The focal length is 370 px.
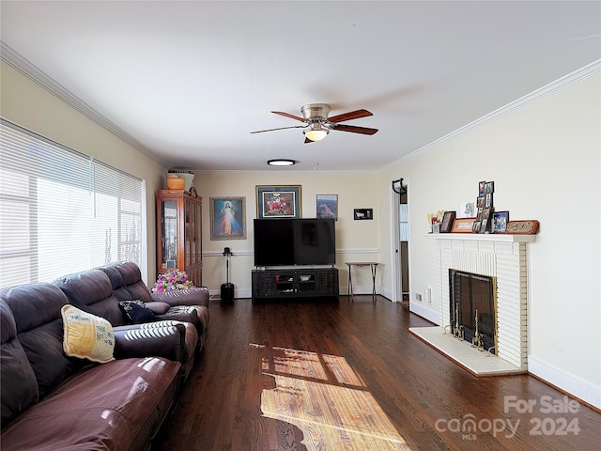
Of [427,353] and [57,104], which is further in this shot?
[427,353]

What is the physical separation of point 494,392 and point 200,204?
540 centimetres

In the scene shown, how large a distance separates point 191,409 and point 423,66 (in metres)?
2.98

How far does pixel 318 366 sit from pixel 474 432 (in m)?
1.50

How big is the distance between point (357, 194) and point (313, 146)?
8.31 ft

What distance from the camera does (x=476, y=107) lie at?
3.48m

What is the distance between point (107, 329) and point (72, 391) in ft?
1.92

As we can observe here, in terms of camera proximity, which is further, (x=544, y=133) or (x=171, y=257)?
(x=171, y=257)

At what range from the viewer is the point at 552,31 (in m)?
2.13

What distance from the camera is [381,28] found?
2.07 meters

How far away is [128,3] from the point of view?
1807mm

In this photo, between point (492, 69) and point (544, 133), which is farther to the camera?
point (544, 133)

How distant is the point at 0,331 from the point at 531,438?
10.1 feet

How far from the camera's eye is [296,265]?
695 centimetres

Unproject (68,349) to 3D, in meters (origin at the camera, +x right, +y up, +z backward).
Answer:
(-1.41, -0.75, -2.25)

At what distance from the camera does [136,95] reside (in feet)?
10.00

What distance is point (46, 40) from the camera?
2156 mm

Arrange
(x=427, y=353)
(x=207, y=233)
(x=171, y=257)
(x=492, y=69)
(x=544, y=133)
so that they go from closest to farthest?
(x=492, y=69), (x=544, y=133), (x=427, y=353), (x=171, y=257), (x=207, y=233)

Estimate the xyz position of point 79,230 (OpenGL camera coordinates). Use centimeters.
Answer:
(-201, -5, -338)

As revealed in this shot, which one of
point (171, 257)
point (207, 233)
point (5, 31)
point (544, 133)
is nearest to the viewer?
point (5, 31)

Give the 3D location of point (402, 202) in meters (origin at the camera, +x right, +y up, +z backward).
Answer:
(1.95, 0.44, -7.10)

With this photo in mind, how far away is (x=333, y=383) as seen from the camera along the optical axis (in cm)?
316

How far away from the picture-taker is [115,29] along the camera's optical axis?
204cm
